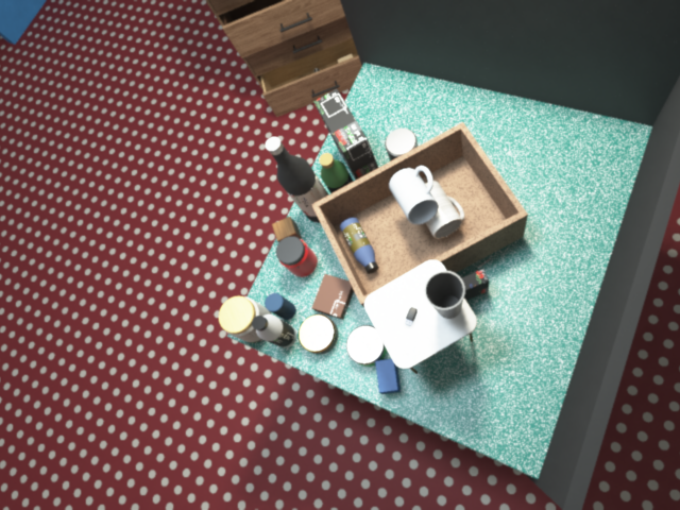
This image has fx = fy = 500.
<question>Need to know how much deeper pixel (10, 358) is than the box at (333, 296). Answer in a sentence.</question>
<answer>The depth gap between the box at (333, 296) and the farther pixel (10, 358) is 101.5 cm.</answer>
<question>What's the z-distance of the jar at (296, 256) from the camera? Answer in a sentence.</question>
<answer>Looking through the camera, the jar at (296, 256) is about 111.8 cm away.</answer>
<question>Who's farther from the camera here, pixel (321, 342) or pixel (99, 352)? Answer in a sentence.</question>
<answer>Ranking pixel (321, 342) and pixel (99, 352) by depth, the farther comes out as pixel (99, 352).</answer>
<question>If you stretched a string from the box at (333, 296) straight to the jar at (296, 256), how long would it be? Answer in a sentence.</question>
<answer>The distance of the box at (333, 296) from the jar at (296, 256) is about 12.2 cm.</answer>
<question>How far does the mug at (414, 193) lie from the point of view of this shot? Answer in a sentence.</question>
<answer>Relative to the camera, the mug at (414, 193) sits at a depth of 102.2 cm.</answer>
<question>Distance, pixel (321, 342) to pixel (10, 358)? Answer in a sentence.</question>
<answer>The distance of pixel (321, 342) from pixel (10, 358) is about 169.3 cm.</answer>
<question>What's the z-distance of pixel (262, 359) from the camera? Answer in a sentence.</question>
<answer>The distance from the camera to pixel (262, 359) is 185.3 cm.</answer>
